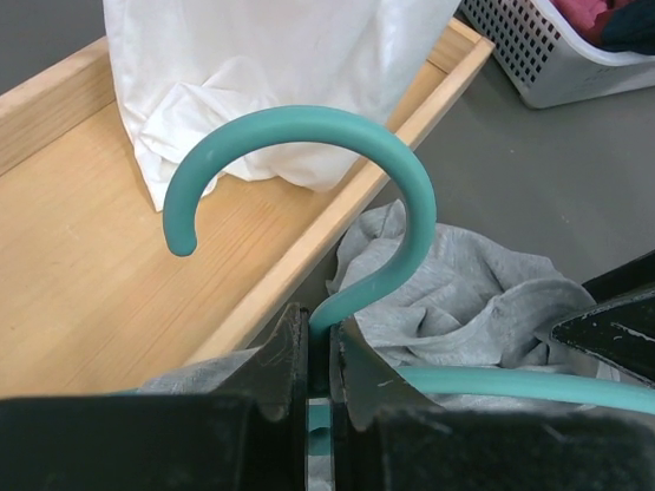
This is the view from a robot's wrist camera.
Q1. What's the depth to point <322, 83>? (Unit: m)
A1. 0.271 m.

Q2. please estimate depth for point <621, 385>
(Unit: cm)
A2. 15.6 cm.

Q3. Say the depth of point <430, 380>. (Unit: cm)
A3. 14.1 cm.

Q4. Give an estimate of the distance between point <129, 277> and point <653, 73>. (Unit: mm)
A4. 571 mm.

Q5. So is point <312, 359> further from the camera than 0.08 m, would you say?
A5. Yes.

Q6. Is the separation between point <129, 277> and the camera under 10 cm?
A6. No.

